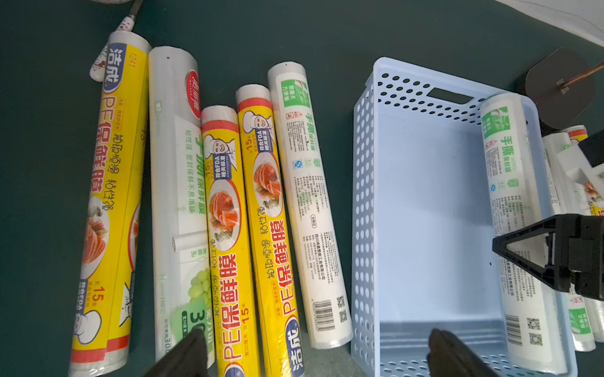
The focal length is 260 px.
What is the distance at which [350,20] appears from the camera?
39.9 centimetres

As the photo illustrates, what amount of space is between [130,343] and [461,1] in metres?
0.675

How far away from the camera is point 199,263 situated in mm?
251

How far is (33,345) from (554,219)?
0.480m

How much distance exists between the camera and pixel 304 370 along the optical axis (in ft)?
0.841

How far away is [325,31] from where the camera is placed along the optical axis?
0.385m

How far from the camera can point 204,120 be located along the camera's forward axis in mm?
295

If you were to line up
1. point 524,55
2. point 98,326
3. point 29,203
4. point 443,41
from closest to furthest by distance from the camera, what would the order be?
point 98,326 < point 29,203 < point 443,41 < point 524,55

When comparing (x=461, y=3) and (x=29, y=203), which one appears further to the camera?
(x=461, y=3)

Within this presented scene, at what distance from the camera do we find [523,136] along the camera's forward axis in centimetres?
31.1

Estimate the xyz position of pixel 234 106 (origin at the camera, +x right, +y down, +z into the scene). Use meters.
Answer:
(-0.081, -0.094, 0.334)

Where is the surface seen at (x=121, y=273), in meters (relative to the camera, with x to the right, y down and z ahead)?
(-0.159, 0.071, 0.244)

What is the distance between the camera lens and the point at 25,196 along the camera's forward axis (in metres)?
0.272

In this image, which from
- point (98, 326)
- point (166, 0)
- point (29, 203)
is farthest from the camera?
point (166, 0)

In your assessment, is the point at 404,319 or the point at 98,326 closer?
the point at 98,326

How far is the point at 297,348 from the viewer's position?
256 mm

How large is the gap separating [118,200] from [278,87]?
7.65 inches

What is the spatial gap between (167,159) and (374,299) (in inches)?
9.28

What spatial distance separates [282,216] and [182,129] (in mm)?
128

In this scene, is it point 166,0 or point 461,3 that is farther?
point 461,3

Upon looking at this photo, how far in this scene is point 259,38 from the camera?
0.361 metres

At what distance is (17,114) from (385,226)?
16.20 inches

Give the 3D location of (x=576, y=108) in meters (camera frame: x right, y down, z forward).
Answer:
(0.515, -0.140, 0.454)
